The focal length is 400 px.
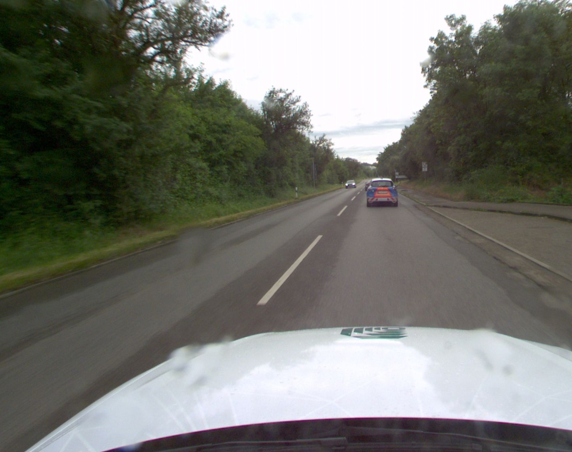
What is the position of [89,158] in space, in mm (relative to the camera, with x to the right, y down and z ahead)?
(-5998, -2179, 13941)

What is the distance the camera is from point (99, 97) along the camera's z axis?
13.2 meters

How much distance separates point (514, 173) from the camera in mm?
19742

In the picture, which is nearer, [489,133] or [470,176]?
[470,176]

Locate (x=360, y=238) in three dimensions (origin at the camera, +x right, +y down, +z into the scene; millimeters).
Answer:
(1970, 331, 10123)

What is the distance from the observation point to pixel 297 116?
107ft

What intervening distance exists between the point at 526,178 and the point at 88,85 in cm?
1989

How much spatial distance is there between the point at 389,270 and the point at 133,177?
1122cm

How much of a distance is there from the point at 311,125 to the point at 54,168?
79.5ft

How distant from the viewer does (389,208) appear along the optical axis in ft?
64.3

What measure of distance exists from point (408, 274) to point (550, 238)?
4619 millimetres

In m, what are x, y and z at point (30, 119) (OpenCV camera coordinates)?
(-7.33, -3.20, 13.27)

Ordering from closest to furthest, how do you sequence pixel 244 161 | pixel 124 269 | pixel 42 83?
1. pixel 124 269
2. pixel 42 83
3. pixel 244 161

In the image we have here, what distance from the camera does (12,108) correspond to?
1445 centimetres

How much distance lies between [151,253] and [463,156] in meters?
22.0

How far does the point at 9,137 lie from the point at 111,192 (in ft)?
10.5

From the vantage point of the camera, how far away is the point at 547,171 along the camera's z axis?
19.1 m

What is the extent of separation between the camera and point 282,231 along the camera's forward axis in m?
12.7

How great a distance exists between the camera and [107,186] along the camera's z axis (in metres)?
14.9

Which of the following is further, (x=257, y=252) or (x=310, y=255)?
(x=257, y=252)

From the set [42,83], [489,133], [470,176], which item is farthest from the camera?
[489,133]

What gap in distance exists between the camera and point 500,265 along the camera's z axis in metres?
6.43

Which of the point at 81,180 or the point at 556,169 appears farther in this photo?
the point at 556,169
